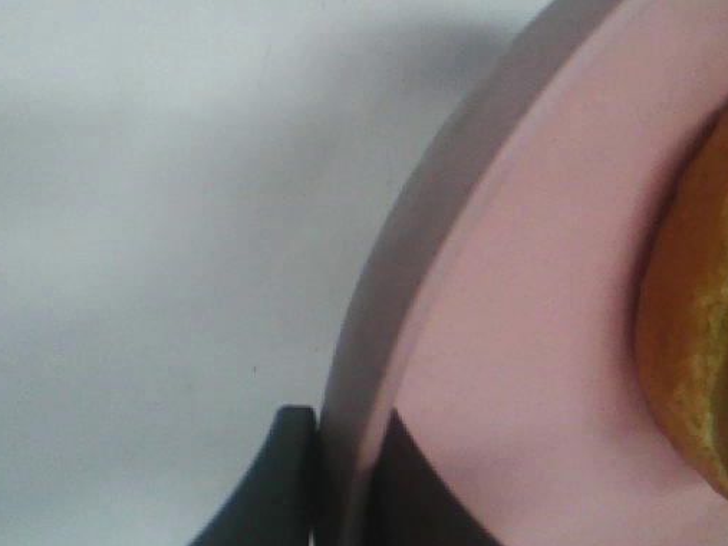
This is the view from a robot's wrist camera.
Input: I'd like to know which is nearer the camera: the spot at pixel x=345, y=25 or the spot at pixel x=368, y=428.
Output: the spot at pixel x=368, y=428
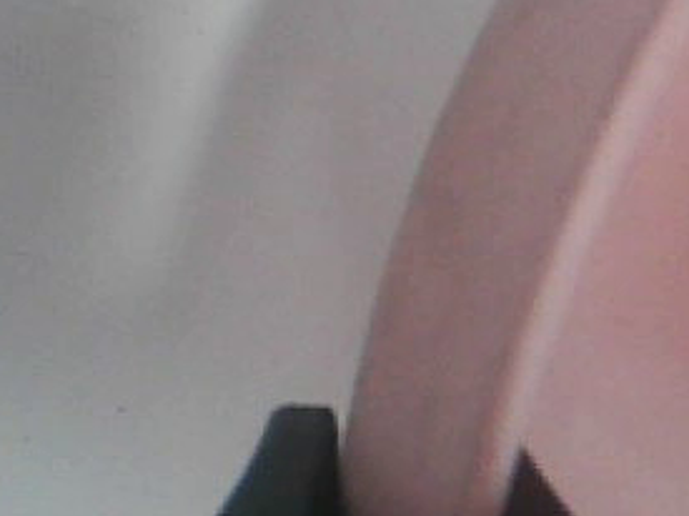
Input: I'd like to know which is nearer the camera: the spot at pixel x=26, y=204 or the spot at pixel x=595, y=26.
Output: the spot at pixel x=595, y=26
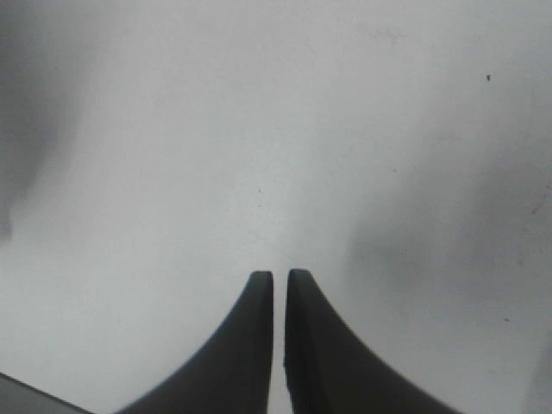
Input: I'd like to know which is nearer the camera: the spot at pixel x=530, y=262 or the spot at pixel x=200, y=200.
Output: the spot at pixel x=530, y=262
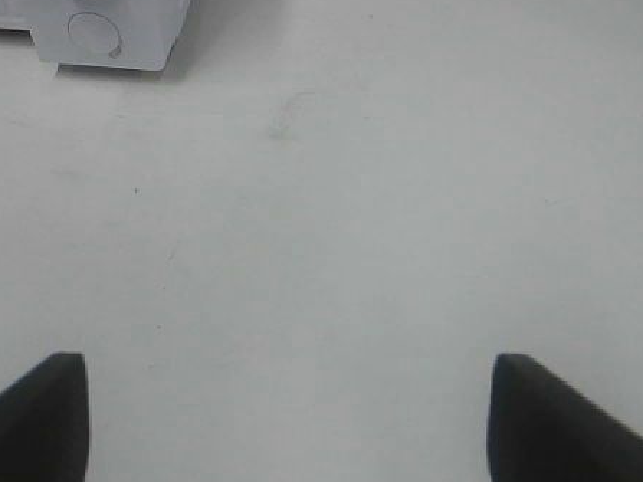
Input: I'd like to know which is nearer the camera: the spot at pixel x=614, y=389 or the spot at pixel x=309, y=134.
Output: the spot at pixel x=614, y=389
